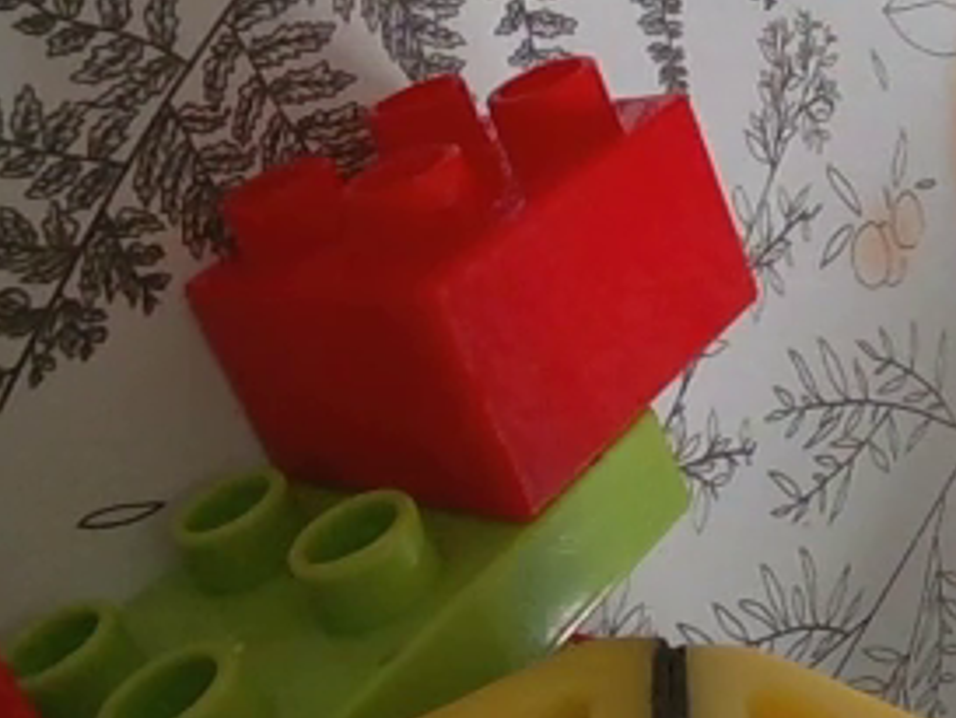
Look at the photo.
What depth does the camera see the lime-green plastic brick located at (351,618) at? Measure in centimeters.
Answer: 8.9
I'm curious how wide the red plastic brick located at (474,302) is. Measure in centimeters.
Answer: 4.4
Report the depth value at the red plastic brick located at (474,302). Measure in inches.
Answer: 3.6
